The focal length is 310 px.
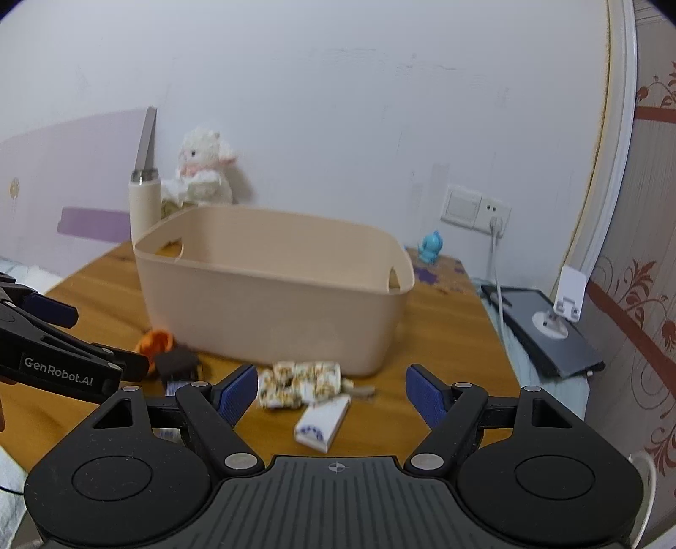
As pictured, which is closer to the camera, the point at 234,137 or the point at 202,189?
the point at 202,189

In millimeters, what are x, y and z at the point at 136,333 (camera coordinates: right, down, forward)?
(-243, 45, 330)

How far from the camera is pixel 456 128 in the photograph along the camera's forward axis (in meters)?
0.598

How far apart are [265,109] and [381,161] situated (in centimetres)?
29.8

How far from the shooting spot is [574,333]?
56.5cm

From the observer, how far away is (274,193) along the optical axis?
0.726 metres

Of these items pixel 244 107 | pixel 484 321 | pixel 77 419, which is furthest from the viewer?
pixel 244 107

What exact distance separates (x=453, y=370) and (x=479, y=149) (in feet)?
1.721

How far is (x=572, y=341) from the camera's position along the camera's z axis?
0.542 m

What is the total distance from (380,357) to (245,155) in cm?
60.6

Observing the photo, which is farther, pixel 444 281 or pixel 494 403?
pixel 444 281

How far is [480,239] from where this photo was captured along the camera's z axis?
2.344 ft

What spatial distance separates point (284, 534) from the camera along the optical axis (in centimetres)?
3.9

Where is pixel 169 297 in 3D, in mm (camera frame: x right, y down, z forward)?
(-162, 1, 278)

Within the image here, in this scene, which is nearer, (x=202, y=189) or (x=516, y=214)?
(x=202, y=189)

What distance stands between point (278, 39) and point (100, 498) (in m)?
0.807

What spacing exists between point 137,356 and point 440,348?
361mm

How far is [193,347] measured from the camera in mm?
315

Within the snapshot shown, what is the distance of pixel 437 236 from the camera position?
650 millimetres

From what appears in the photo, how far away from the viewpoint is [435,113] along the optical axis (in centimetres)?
59.0

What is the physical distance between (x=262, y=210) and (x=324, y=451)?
1.067 ft

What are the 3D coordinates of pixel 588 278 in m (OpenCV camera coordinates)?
(0.676, -0.051, 0.647)

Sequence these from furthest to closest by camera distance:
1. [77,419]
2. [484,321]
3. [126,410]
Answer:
1. [484,321]
2. [77,419]
3. [126,410]
